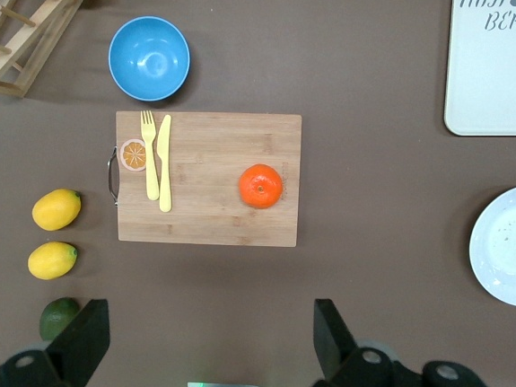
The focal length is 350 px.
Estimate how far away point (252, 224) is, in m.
0.63
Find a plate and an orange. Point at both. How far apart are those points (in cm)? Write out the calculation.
Plate: at (494, 248), depth ≈ 62.6 cm
Orange: at (260, 180), depth ≈ 56.3 cm
Difference across the image ≈ 44.7 cm
Depth difference = 62.6 − 56.3 = 6.3 cm
Straight-line distance = √(difference across the image² + depth difference²) = √(44.7² + 6.3²) = 45.1 cm
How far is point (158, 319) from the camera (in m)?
0.67
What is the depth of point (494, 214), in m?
0.61
